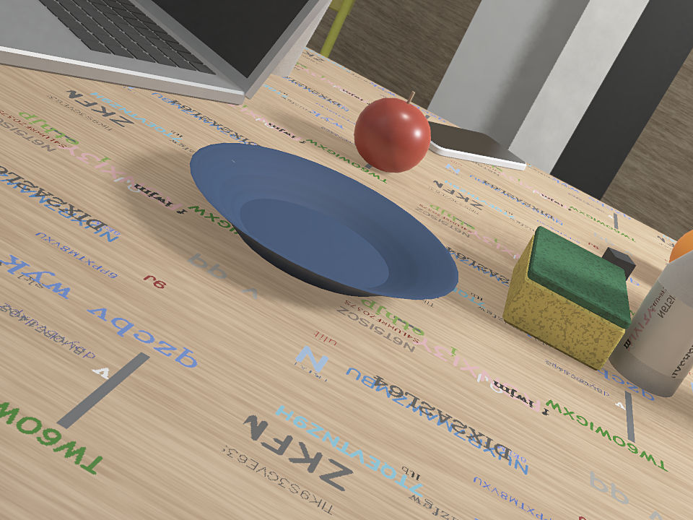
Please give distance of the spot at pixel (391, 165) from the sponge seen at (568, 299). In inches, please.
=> 8.3
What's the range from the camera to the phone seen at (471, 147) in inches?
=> 35.6
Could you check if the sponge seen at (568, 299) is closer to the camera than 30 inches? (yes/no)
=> yes
